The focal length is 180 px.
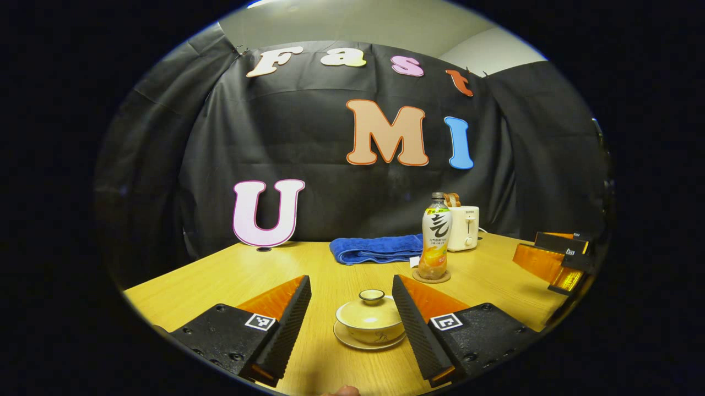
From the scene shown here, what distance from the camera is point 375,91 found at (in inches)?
26.17

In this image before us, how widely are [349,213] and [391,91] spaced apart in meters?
0.67

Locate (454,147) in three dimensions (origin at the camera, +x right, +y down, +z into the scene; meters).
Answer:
(0.479, -0.286, 0.687)

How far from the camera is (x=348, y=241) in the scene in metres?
0.56

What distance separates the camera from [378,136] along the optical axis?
657 mm

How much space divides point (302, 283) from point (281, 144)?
671 mm

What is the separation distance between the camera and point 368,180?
2.245ft

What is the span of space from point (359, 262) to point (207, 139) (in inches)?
31.69

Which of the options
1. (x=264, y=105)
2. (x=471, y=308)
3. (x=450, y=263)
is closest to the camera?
(x=471, y=308)

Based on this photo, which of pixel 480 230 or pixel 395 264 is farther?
pixel 480 230

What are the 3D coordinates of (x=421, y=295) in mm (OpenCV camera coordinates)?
(50, 76, 102)

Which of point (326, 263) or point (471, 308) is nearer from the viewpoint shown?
point (471, 308)

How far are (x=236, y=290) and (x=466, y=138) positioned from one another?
105.4cm

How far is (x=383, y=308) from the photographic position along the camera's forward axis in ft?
0.46

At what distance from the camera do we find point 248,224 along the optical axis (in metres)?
0.61

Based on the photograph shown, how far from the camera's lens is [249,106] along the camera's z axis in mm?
616

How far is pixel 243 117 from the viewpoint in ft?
2.01
